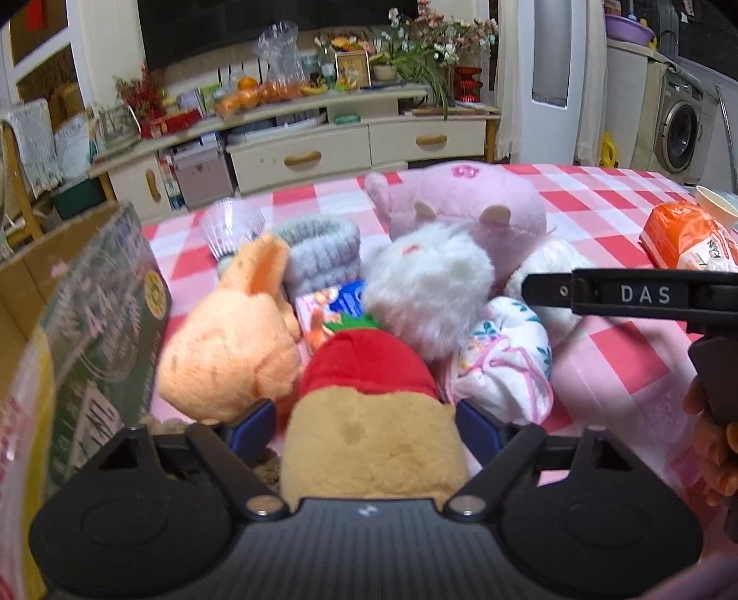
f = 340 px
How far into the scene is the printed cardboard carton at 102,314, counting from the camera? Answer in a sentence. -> The range from the camera to the printed cardboard carton at 102,314 is 14.0 centimetres.
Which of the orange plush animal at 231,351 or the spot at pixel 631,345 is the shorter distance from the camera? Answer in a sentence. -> Of the orange plush animal at 231,351 and the spot at pixel 631,345, the one in front from the camera's view is the orange plush animal at 231,351.
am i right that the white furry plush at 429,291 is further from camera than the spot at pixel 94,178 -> no
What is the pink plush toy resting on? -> A table with a checked tablecloth
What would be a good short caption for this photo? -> Gripper reaching for plush toys on a table
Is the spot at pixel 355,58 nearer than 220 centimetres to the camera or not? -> yes
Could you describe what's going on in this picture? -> A black gripper is facing a pile of soft toys and small items on a red-and-white checked tablecloth, with an open cardboard box to the left. A hand holds a black device marked DAS on the right. Behind the table are a long cream cabinet with fruit and flowers on it, and a washing machine off to the right.
